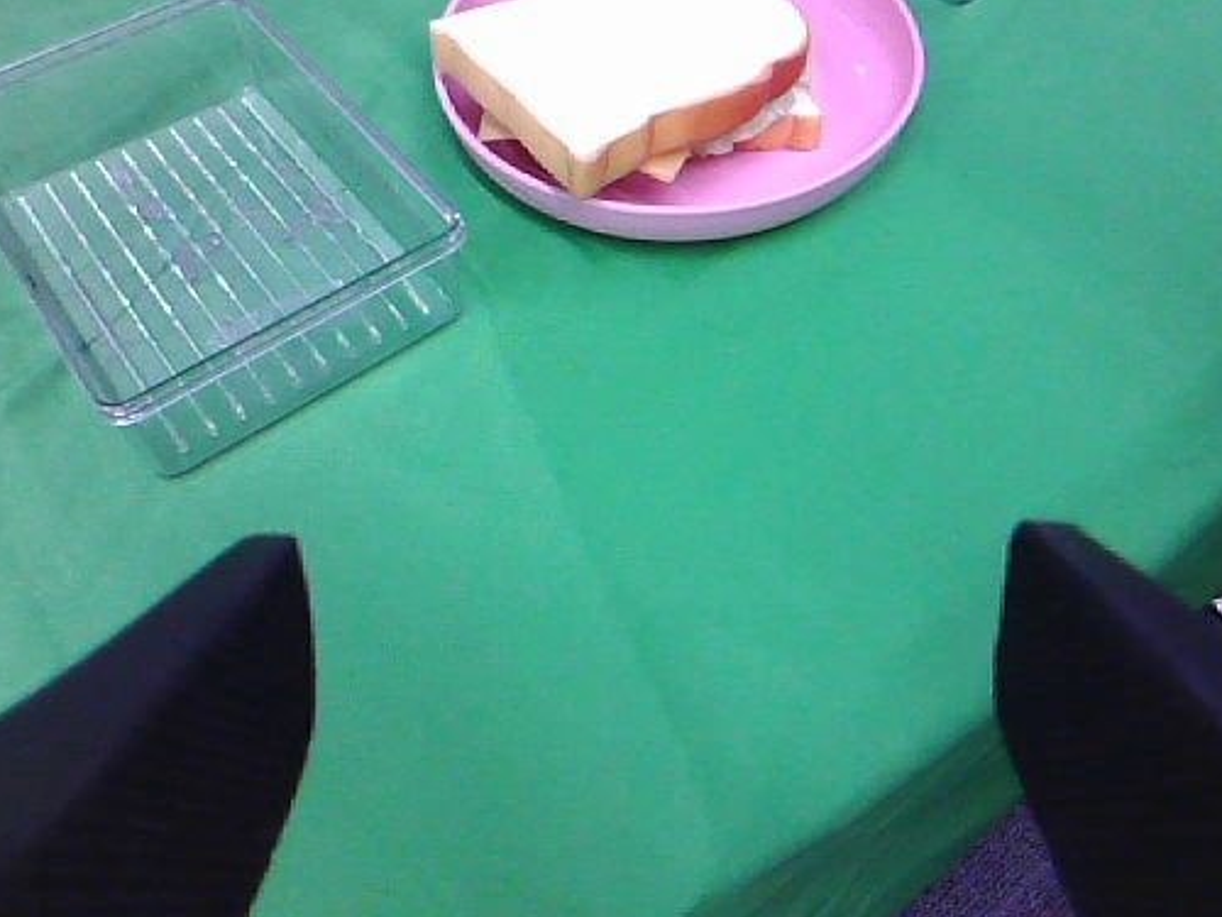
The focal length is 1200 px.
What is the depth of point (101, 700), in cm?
8.5
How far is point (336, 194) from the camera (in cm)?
50.6
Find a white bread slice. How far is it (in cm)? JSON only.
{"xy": [624, 67], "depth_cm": 48.7}
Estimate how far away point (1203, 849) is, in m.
0.083
